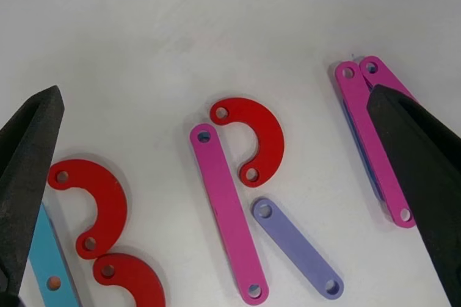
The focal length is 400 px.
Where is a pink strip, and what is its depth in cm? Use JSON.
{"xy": [204, 137], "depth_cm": 29.5}
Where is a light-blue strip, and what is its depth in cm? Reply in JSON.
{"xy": [49, 265], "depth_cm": 26.3}
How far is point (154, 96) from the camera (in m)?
0.300
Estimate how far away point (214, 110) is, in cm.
29.7
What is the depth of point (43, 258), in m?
0.264
